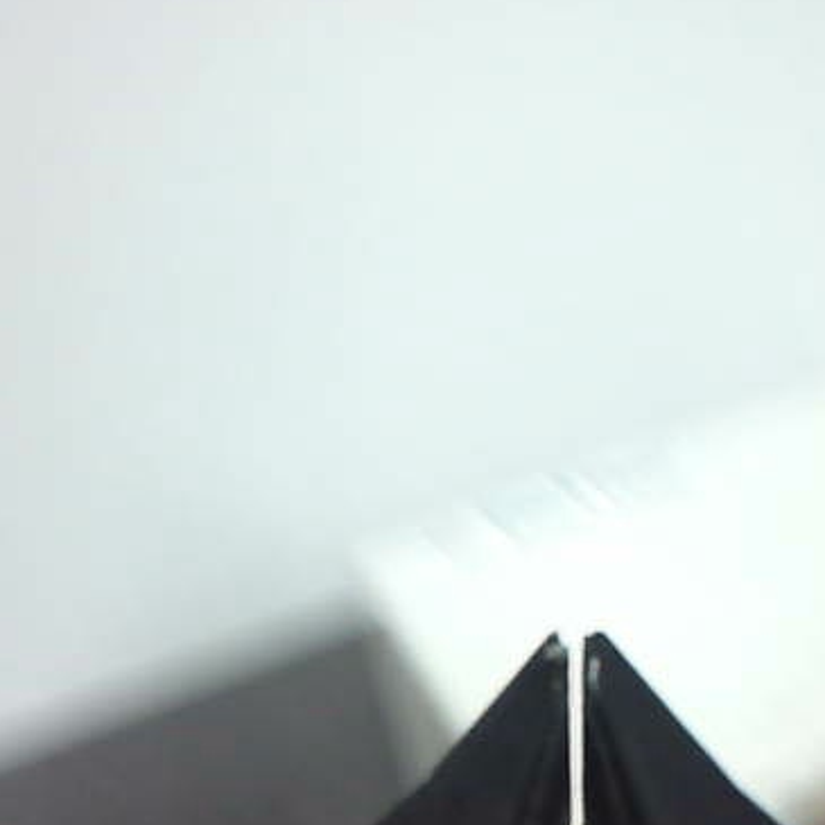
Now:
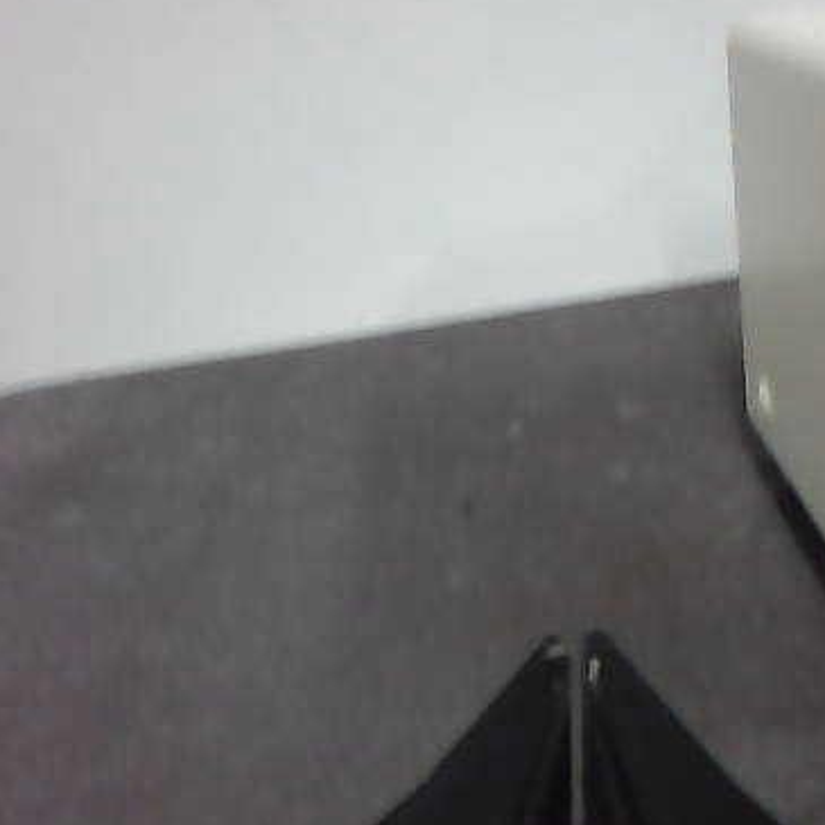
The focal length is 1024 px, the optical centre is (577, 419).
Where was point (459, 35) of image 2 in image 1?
[96, 452]
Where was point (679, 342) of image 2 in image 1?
[353, 712]
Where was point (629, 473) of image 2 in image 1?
out of view
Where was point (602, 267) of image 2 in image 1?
[268, 625]
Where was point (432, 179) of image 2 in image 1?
[80, 582]
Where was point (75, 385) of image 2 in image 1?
out of view
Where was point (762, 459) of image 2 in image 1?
out of view
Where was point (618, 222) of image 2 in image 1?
[279, 584]
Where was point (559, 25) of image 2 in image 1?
[198, 430]
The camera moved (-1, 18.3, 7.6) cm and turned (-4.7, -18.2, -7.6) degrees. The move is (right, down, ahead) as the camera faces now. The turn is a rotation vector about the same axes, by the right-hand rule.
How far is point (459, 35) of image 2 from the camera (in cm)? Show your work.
Same point in image 1: (96, 452)
Lens distortion: small
Corrected for the turn = (96, 452) rotated by (4.7, 18.2, 7.6) degrees = (456, 330)
Shift in y = 330 - 35 = 295 px
Pixels from centre = 330 - 419 = -89 px
Depth = (focal length * move down - pixels from centre * move ahead) / shift = (1024 * 18.3 - (-89) * 7.6) / 295 = (18739.2 - (-676.4)) / 295 = 19415.6 / 295 = 65.8 cm
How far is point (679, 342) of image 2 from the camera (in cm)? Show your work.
Same point in image 1: (353, 712)
Lens distortion: small
Corrected for the turn = (353, 712) rotated by (4.7, 18.2, 7.6) degrees = (653, 608)
Shift in y = 608 - 342 = 266 px
Pixels from centre = 608 - 419 = 189 px
Depth = (focal length * move down - pixels from centre * move ahead) / shift = (1024 * 18.3 - 189 * 7.6) / 266 = (18739.2 - 1436.4) / 266 = 17302.8 / 266 = 65.0 cm
